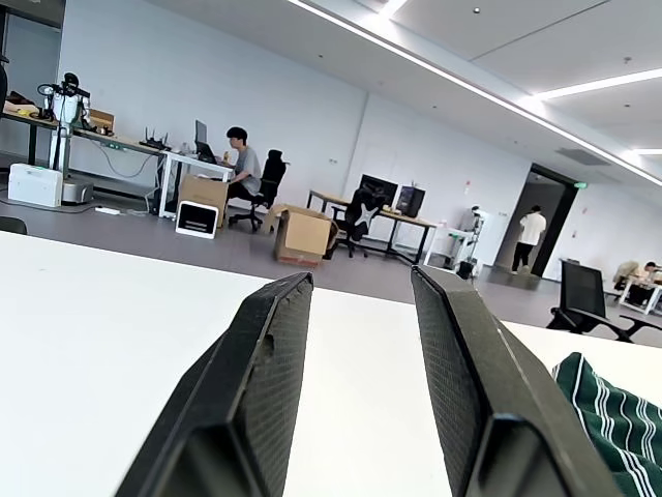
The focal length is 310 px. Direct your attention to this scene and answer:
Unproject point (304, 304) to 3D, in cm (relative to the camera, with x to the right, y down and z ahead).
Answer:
(-1.2, 1.1, 9.0)

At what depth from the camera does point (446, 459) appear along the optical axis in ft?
0.225

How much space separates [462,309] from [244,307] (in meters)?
0.048

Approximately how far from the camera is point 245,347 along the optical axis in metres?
0.061

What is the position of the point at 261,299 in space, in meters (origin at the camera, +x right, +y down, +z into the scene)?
(-0.020, 0.008, 0.073)

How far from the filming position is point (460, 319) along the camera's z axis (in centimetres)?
6.5

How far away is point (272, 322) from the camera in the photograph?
0.223ft

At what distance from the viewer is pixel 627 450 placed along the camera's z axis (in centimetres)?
31.0

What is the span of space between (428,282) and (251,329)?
0.044 m

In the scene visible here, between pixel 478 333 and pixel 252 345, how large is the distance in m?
0.044

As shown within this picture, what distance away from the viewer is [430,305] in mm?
77

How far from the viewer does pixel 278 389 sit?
6.8 centimetres

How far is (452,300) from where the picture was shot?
0.070m

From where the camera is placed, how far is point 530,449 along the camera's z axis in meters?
0.048

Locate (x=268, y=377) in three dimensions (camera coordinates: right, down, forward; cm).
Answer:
(-1.5, 2.2, 6.3)
